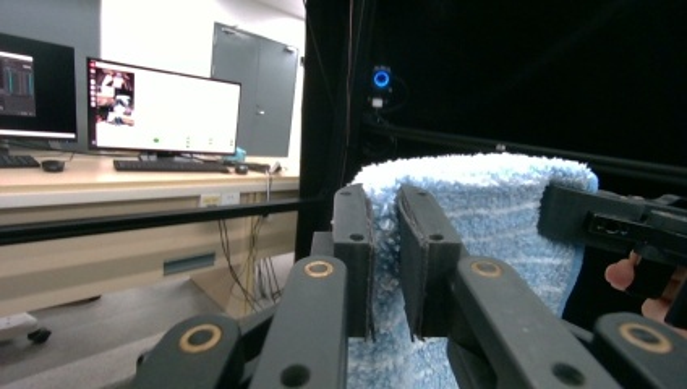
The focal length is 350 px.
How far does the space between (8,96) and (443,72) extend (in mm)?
1558

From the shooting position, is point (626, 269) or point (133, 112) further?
point (133, 112)

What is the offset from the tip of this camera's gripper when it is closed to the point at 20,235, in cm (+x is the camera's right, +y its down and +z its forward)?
(-74.0, 8.5, 67.4)

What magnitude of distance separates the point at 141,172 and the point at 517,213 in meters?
1.51

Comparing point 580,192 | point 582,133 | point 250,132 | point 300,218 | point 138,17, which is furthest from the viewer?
point 250,132

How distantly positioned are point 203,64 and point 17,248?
407.7cm

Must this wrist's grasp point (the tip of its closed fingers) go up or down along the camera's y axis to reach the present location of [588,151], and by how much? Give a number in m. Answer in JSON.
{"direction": "up", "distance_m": 0.130}

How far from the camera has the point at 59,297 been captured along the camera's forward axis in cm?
116.9

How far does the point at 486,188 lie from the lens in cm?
14.1

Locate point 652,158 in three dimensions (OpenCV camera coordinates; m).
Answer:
(0.793, -0.095, 0.898)

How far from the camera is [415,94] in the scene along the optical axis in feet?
4.46

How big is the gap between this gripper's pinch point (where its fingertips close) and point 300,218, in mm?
1370

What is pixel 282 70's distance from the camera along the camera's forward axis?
18.252ft

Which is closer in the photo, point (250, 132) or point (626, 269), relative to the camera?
point (626, 269)

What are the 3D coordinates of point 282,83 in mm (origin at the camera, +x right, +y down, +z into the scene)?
(-980, -1783, 5624)

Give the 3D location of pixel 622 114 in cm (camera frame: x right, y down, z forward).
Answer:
(74.7, -21.6, 93.3)

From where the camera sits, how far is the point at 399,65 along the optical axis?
1.39m

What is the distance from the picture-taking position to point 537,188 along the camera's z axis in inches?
6.11

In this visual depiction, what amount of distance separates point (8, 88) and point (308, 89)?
41.75 inches

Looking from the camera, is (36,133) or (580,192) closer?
(580,192)

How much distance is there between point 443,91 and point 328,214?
0.66 metres

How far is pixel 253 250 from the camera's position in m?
1.69

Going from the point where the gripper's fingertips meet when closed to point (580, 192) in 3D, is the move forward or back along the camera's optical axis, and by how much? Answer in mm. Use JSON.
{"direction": "forward", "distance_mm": 38}

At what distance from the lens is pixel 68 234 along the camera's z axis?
0.85 metres

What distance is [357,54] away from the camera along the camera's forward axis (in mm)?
1340

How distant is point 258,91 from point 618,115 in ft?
16.53

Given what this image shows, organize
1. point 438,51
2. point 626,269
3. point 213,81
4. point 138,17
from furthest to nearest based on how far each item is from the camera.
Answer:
point 138,17, point 213,81, point 438,51, point 626,269
